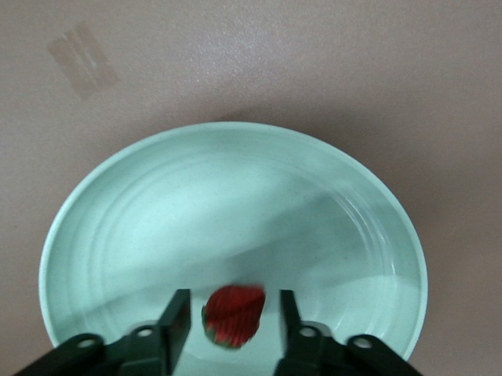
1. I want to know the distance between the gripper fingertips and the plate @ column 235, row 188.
0.064m.
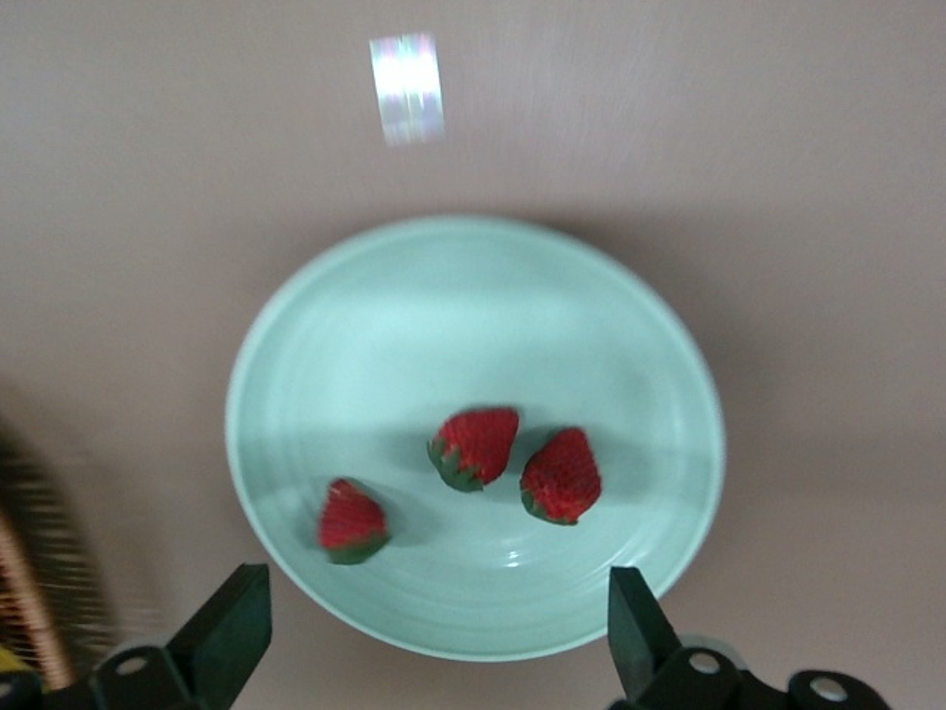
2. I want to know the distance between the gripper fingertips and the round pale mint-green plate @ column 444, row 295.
0.107m.
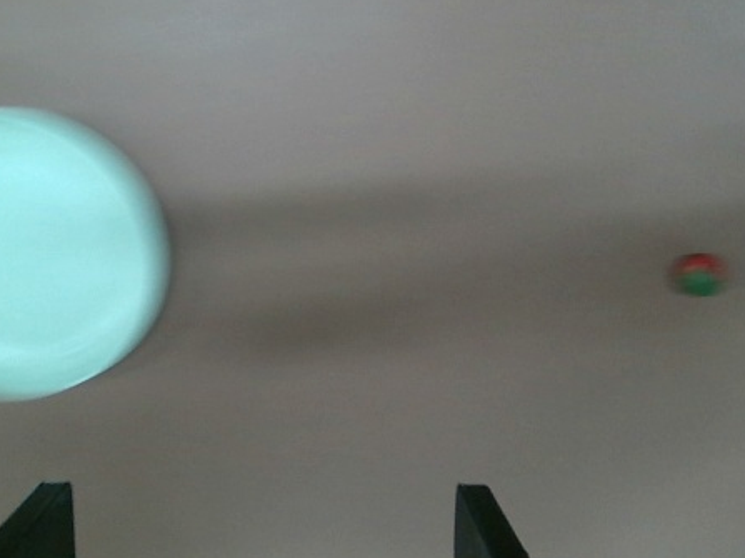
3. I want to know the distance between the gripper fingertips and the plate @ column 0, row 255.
0.359m.
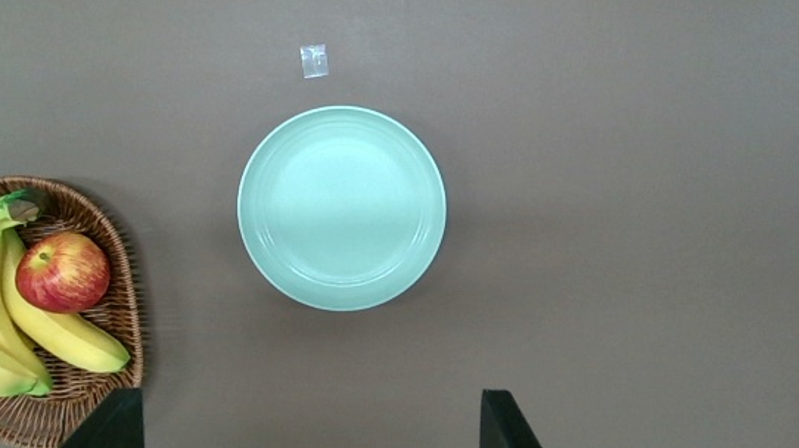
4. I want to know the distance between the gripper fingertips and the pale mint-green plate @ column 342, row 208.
0.399m.
